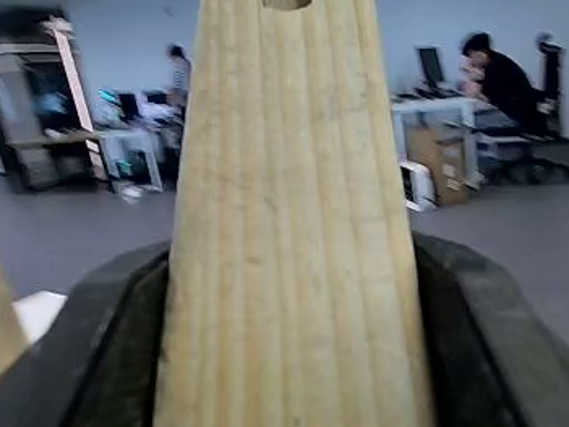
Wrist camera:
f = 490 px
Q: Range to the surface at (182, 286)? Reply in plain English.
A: Measured from the camera, the surface at (182, 286) is 8.0 cm away.
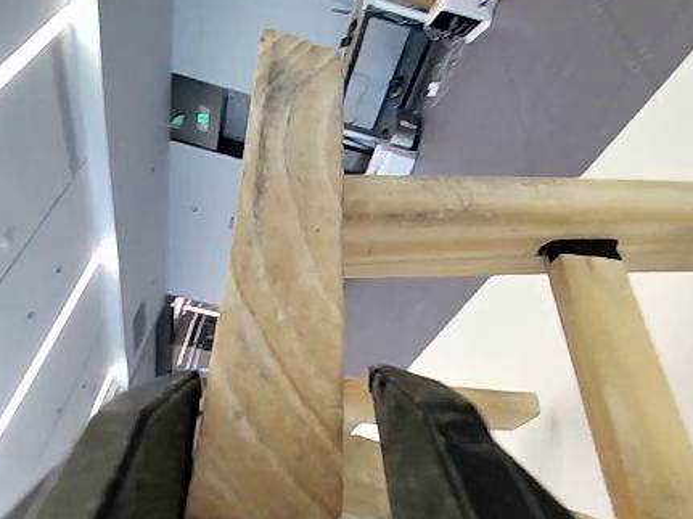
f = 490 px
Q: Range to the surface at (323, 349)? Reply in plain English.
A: Measured from the camera, the surface at (323, 349) is 9.5 cm away.
